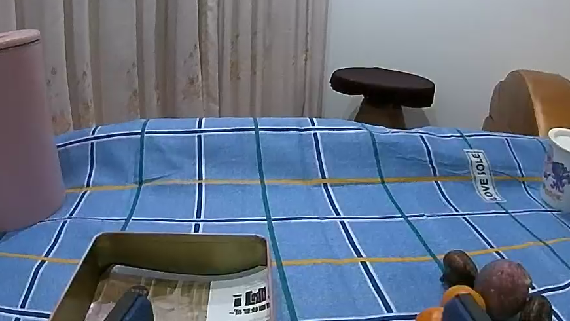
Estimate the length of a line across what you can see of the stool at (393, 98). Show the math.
Physical size ≈ 57.2 cm
Opposite edges: (332, 88), (430, 105)
Size in pixels = sqrt((430 - 332)^2 + (105 - 88)^2) = 99 px
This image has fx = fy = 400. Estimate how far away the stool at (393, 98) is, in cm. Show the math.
Depth = focal length * physical size / size in pixels = 400 * 57.2 / 99 = 231.1 cm
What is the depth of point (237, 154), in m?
0.518
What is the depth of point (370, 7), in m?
2.519
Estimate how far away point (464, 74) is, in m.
2.448
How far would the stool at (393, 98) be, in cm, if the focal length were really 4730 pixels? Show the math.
Depth = focal length * physical size / size in pixels = 4730 * 57.2 / 99 = 2732.9 cm
